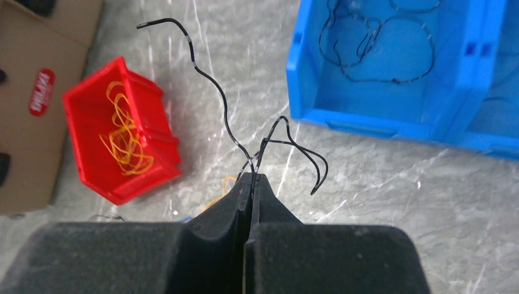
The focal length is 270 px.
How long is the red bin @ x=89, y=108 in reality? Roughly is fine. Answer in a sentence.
A ruler laid along the red bin @ x=89, y=108 would read about 186 mm.

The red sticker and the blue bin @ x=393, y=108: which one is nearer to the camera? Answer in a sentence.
Between the red sticker and the blue bin @ x=393, y=108, the one more in the foreground is the blue bin.

